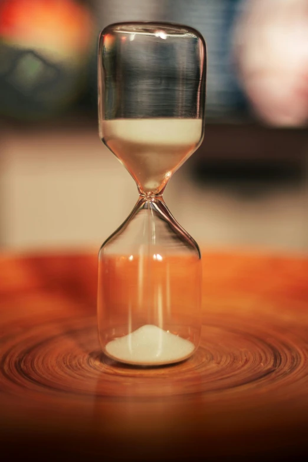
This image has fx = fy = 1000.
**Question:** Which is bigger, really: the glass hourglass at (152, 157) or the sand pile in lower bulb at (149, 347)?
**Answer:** glass hourglass

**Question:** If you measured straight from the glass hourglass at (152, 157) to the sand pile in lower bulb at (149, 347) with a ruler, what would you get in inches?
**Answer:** 3.0

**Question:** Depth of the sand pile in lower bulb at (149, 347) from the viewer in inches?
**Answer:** 16.0

